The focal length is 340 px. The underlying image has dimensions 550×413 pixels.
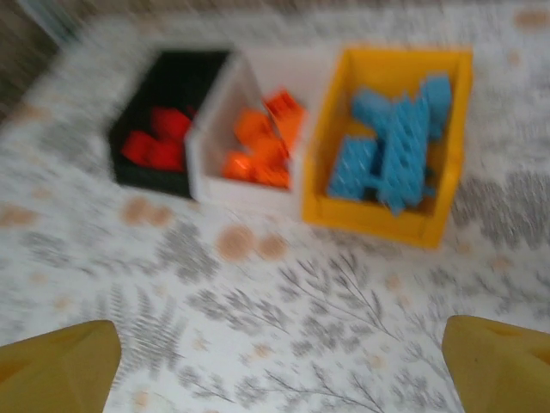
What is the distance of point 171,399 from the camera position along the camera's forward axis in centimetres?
29.8

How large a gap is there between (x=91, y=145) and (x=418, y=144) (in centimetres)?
45.2

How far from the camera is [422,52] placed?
0.309 metres

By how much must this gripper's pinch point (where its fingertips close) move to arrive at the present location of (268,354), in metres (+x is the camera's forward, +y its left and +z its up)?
(0.202, 0.009, -0.095)

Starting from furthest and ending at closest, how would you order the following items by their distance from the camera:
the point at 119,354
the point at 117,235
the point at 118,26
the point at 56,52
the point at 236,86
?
the point at 56,52, the point at 118,26, the point at 117,235, the point at 236,86, the point at 119,354

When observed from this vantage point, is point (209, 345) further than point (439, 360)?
Yes

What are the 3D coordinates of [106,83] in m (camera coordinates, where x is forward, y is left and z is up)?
(0.564, 0.290, 0.209)

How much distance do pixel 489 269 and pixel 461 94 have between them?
0.489 feet

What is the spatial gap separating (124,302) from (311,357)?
0.208 meters

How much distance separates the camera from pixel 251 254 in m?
0.345

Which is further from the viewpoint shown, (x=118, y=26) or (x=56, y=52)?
(x=56, y=52)

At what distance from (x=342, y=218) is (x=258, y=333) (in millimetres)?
130

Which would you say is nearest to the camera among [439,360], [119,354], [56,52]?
[119,354]

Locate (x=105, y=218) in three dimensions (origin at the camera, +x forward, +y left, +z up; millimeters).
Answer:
(420, 217, -16)

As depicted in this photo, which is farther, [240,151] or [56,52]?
[56,52]

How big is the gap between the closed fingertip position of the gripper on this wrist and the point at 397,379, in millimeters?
217

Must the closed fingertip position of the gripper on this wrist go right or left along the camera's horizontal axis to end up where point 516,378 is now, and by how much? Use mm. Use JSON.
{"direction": "right", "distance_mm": 47}

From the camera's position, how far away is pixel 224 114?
1.200ft

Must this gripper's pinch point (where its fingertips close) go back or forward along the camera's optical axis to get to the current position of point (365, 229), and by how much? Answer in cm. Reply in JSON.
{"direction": "forward", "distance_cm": 19.7}

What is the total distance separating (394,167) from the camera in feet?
0.899

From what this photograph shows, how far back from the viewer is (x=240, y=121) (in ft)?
1.280

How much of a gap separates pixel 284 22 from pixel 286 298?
16.58 inches

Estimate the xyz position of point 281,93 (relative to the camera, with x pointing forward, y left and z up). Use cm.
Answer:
(40.3, -0.5, 13.6)

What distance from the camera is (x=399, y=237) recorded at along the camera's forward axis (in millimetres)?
280

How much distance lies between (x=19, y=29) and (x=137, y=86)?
0.465m

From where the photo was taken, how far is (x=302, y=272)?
32.2 cm

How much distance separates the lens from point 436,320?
10.76 inches
